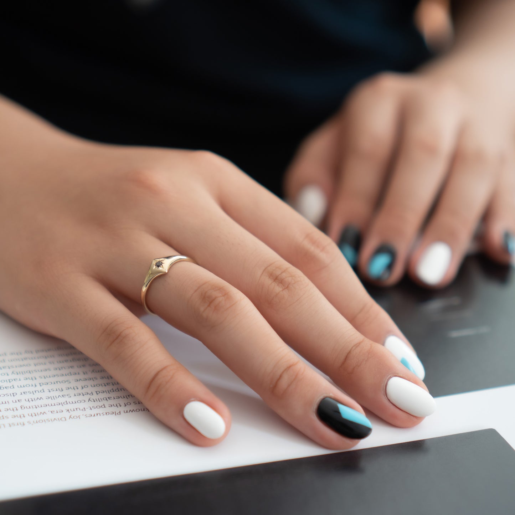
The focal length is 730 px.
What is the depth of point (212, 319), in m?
0.205
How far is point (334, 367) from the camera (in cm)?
20.5
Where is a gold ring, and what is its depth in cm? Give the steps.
Location: (159, 271)
Opposite edges: (141, 303), (174, 256)
Span in pixels = √((174 - 141)² + (303 - 256)²) = 57 px
Real span ≈ 1.7 cm
Depth = focal length · real span / span in pixels = 730 · 1.7 / 57 = 21.8 cm
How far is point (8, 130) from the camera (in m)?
0.270
